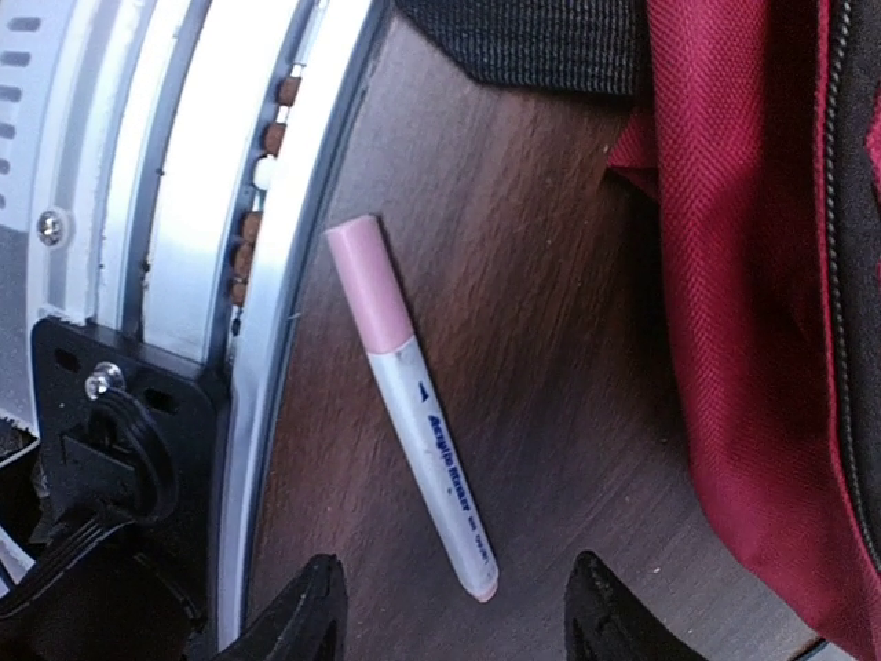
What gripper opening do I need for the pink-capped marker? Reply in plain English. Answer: Something like 12 mm.
